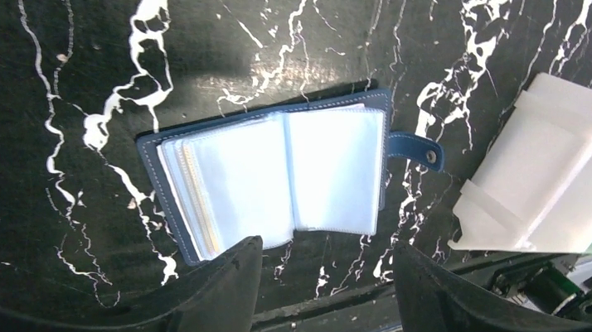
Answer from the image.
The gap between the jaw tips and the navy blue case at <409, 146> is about 0.151 metres.
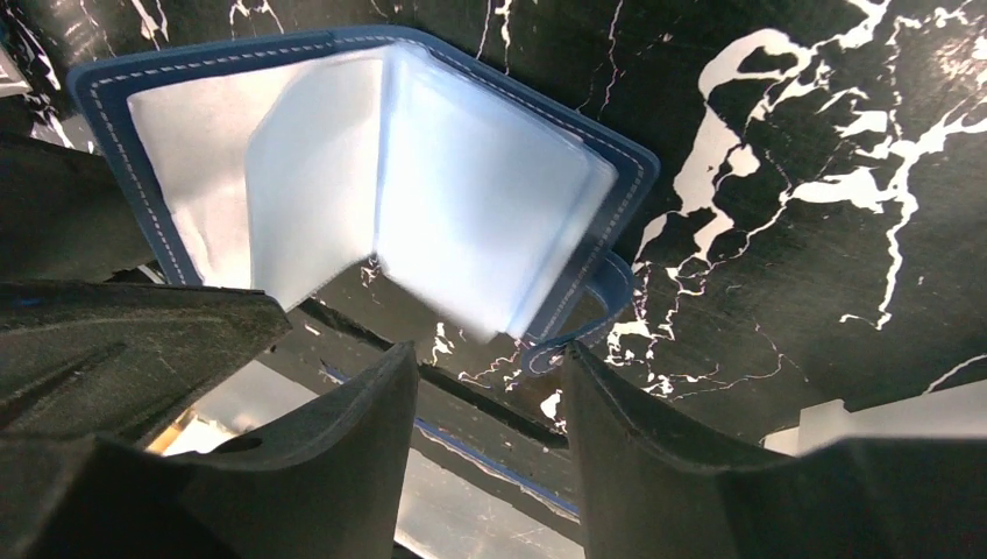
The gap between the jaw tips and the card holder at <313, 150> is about 0.081 metres.
